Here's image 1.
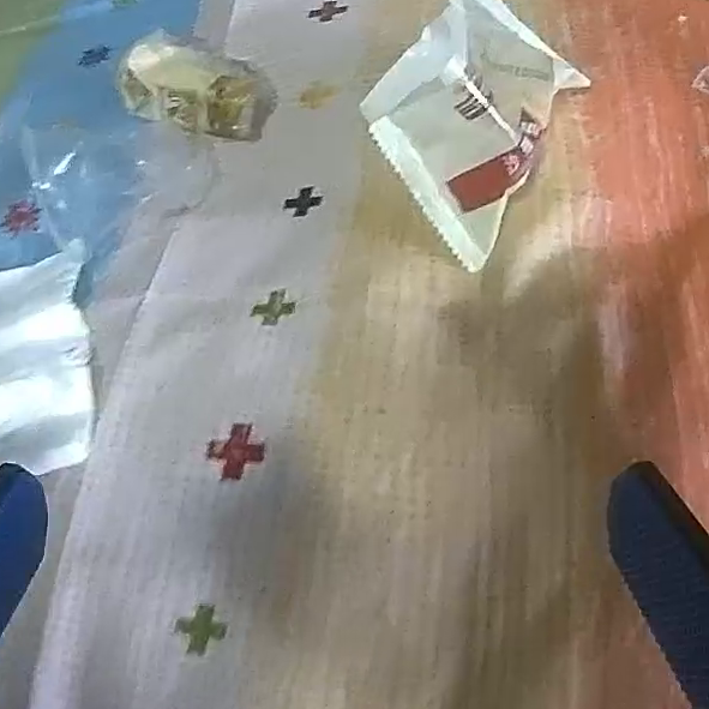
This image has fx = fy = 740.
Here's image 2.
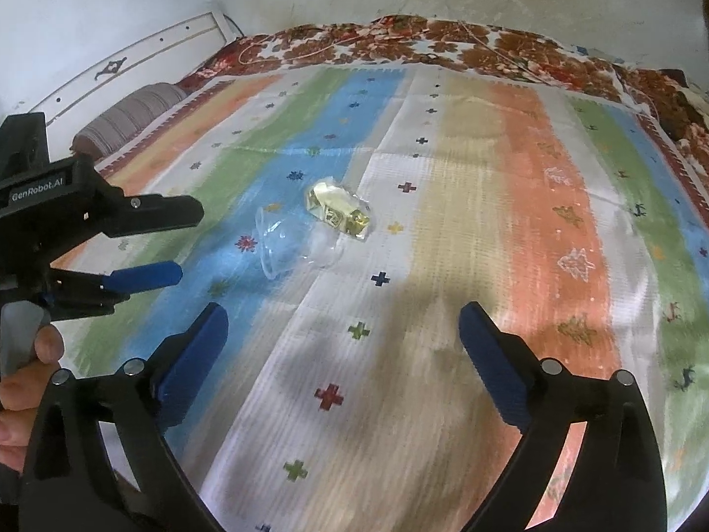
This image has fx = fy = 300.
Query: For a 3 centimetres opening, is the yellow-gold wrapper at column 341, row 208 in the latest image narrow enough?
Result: No
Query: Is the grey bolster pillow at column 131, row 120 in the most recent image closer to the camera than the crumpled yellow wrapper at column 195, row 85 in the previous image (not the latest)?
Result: No
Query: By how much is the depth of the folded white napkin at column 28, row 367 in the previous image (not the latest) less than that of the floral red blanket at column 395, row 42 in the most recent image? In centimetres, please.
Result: 54.9 centimetres
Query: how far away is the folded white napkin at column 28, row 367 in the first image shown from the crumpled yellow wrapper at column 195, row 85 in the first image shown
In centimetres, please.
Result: Around 14.5 centimetres
